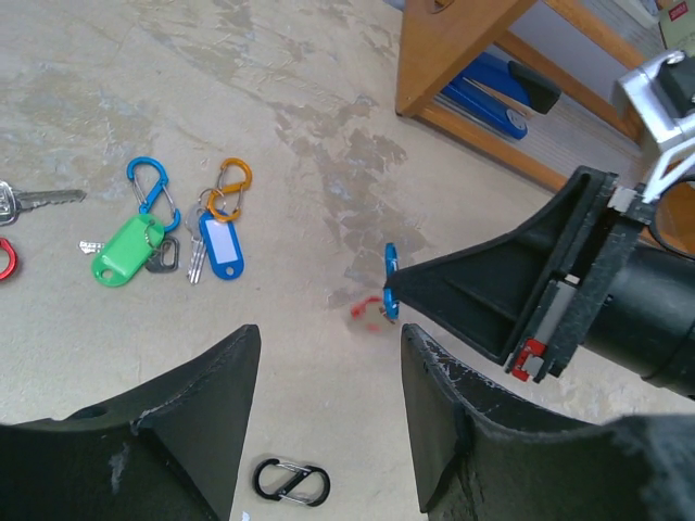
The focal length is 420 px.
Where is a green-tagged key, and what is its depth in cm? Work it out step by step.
Pixel: (134, 243)
Endpoints: (100, 282), (155, 217)
Apparent size = sqrt((155 - 100)^2 + (282 - 217)^2) = 85 px
Physical size: about 4.8 cm
Distance from the camera = focal length * physical size / apparent size = 420 * 4.8 / 85 = 23.7 cm
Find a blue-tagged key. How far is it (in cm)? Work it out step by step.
Pixel: (220, 239)
Endpoints: (213, 217), (232, 278)
Apparent size = sqrt((232 - 213)^2 + (278 - 217)^2) = 64 px
Physical size: about 4.2 cm
Distance from the camera = focal length * physical size / apparent size = 420 * 4.2 / 64 = 27.6 cm
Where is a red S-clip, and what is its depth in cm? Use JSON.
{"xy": [5, 244], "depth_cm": 21.4}
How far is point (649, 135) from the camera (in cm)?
18.4
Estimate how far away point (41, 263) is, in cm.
22.7
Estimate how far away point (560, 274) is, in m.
0.191
